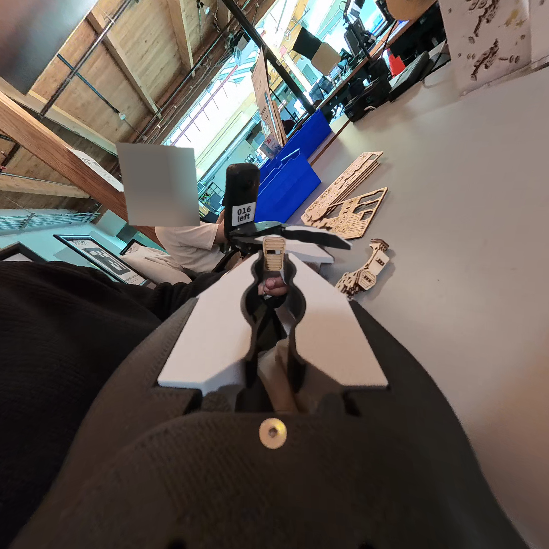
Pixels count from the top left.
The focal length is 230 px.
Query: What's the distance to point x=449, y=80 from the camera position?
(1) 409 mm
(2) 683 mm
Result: 1
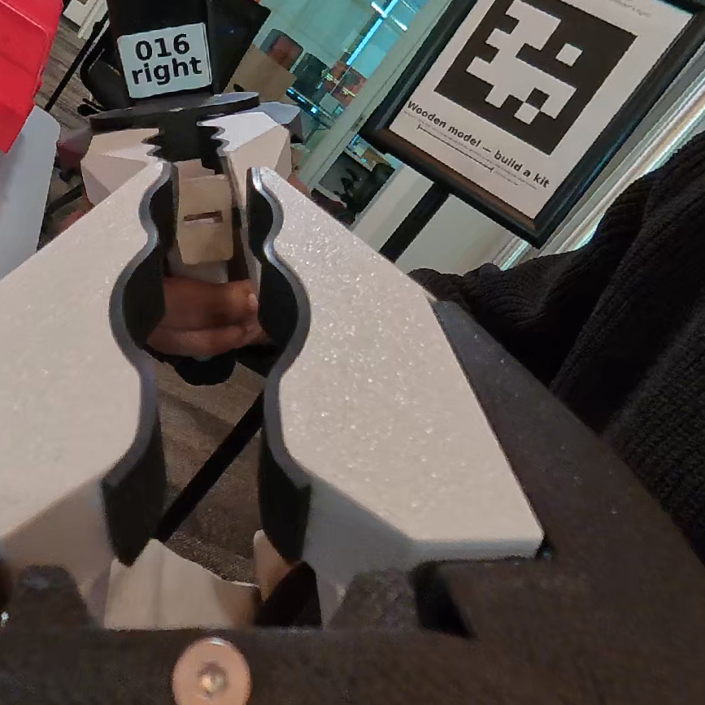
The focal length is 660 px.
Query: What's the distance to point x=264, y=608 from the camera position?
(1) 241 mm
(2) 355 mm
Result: 2
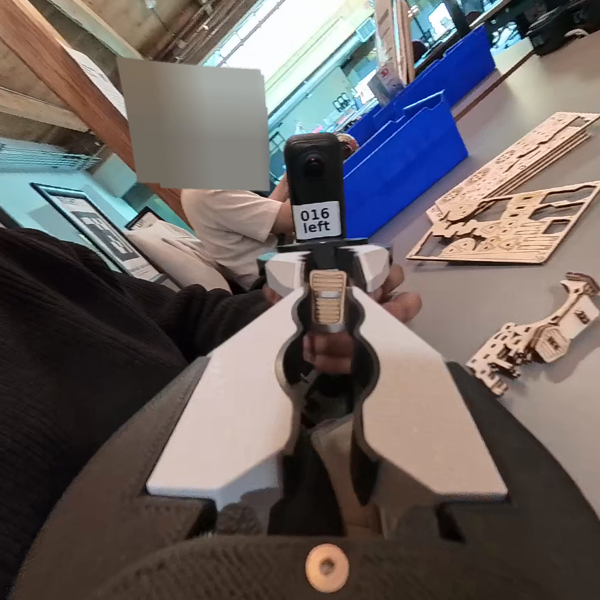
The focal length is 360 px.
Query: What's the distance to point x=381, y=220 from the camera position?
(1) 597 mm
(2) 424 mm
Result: 1
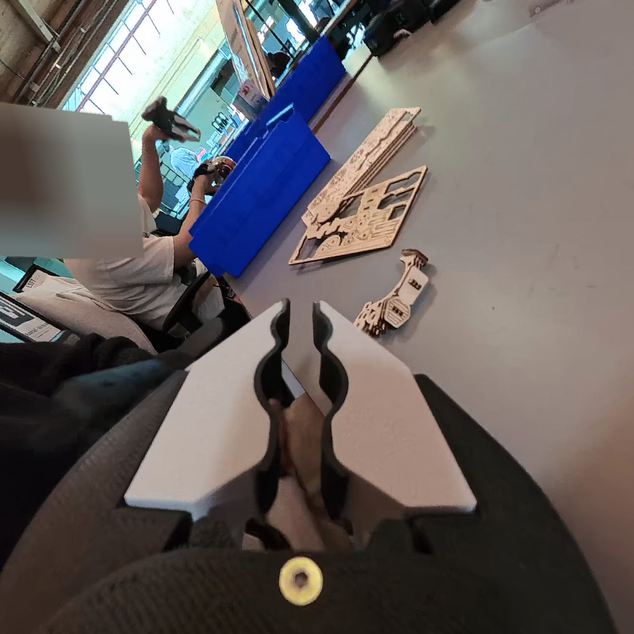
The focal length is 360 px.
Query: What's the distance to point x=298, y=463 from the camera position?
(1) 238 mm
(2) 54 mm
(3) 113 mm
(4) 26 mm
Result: 1
